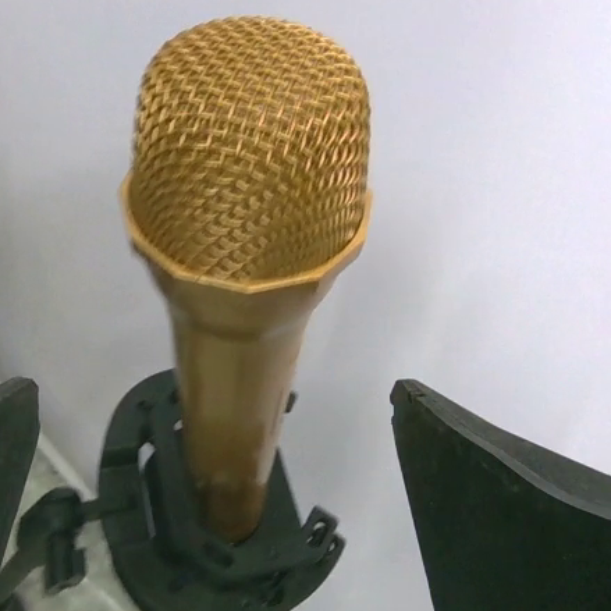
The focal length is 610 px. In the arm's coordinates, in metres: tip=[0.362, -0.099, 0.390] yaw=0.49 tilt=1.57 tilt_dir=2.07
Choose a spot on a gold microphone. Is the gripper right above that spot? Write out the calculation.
Gold microphone: at (245, 195)
Going straight down, the gripper lands at: (210, 387)
Offset right in the image ~ -0.023 m (measured parallel to the ground, though from here the point appears right of the landing spot)
Offset up in the image ~ -0.005 m (measured parallel to the ground, though from here the point appears above the landing spot)
Image right, in the arm's axes = (cos(yaw), sin(yaw)) = (cos(0.49), sin(0.49)) = (0.882, 0.471)
Image up, in the arm's axes = (-sin(yaw), cos(yaw)) = (-0.471, 0.882)
Move = offset right * image right + offset up * image up = -0.023 * (0.882, 0.471) + (-0.005) * (-0.471, 0.882) = (-0.018, -0.015) m
Goal = tip + move = (0.362, -0.099) + (-0.018, -0.015) = (0.344, -0.114) m
Distance to move = sqrt((-0.018)**2 + (-0.015)**2) = 0.023 m
Lined up (within 0.02 m)? 0.023 >= 0.02, so no
